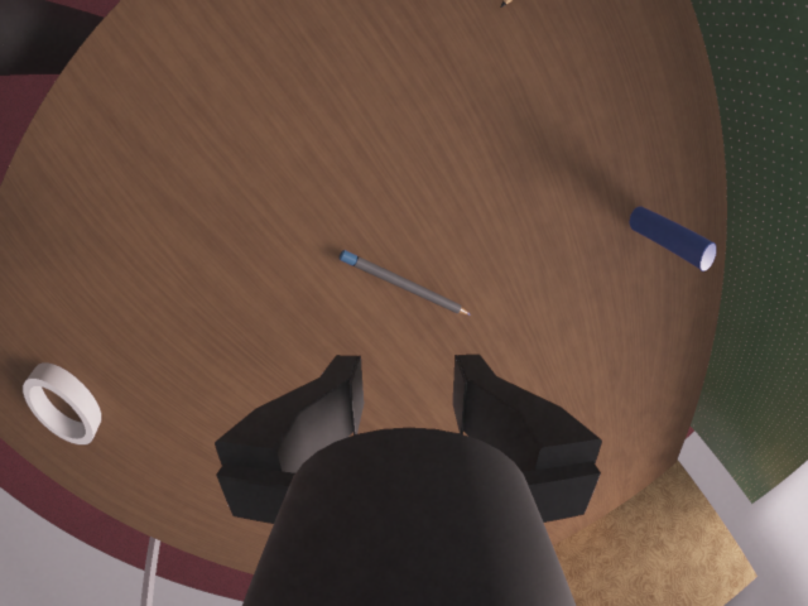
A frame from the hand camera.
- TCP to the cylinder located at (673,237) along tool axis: 0.08 meters
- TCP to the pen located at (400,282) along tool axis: 0.10 meters
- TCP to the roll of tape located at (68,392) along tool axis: 0.04 meters
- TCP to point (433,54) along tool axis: 0.06 meters
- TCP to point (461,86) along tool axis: 0.07 meters
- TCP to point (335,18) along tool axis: 0.04 meters
